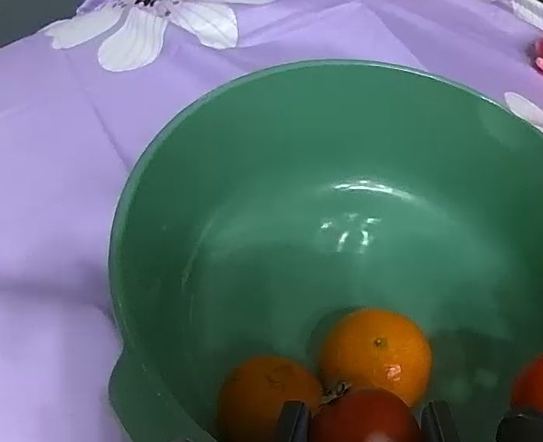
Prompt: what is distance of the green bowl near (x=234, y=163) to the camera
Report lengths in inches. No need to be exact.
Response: 9

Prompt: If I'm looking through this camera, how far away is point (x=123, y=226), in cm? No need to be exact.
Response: 16

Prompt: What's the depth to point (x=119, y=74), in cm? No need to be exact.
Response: 34

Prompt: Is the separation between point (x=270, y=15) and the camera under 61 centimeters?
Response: yes

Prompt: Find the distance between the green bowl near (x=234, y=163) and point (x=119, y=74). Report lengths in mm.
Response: 172

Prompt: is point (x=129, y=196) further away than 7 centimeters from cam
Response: yes

